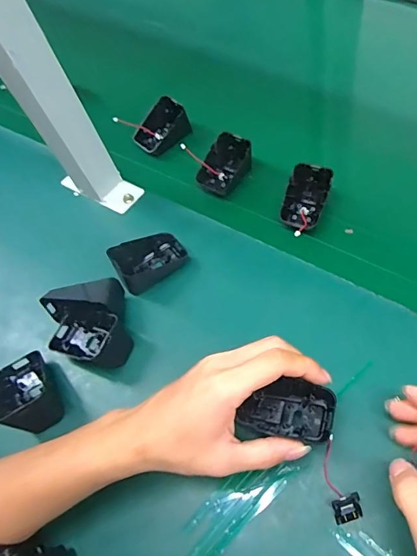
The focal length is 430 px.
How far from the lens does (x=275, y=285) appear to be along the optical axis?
0.441 m

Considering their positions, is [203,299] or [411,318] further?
[203,299]

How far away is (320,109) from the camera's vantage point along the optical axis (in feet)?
2.290

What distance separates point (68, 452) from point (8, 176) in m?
0.397

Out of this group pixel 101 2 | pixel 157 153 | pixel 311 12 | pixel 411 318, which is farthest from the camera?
pixel 101 2

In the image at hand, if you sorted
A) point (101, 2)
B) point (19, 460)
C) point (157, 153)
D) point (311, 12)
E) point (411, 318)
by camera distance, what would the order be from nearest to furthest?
point (19, 460)
point (411, 318)
point (157, 153)
point (311, 12)
point (101, 2)

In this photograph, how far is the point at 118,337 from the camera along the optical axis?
0.429 metres

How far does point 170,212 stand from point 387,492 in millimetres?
363

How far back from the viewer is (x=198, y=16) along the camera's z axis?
29.62 inches

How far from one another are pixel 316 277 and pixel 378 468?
0.624 feet

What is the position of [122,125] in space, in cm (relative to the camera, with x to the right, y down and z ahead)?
(-9.9, -19.1, 58.6)

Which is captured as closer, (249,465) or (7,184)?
(249,465)

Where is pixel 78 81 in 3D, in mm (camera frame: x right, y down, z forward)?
(-185, -296, 722)

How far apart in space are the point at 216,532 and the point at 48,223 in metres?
0.383

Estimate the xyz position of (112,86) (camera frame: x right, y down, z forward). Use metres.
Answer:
(-0.137, -0.294, 0.725)

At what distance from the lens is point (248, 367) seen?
0.952ft

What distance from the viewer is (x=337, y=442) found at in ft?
1.096

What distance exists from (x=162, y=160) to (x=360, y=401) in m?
0.392

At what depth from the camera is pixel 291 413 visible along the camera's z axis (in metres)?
0.323

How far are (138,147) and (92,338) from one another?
268mm

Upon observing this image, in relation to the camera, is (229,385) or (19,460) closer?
(229,385)

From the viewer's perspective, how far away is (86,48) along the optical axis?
2.527 feet

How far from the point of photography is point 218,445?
0.935 feet
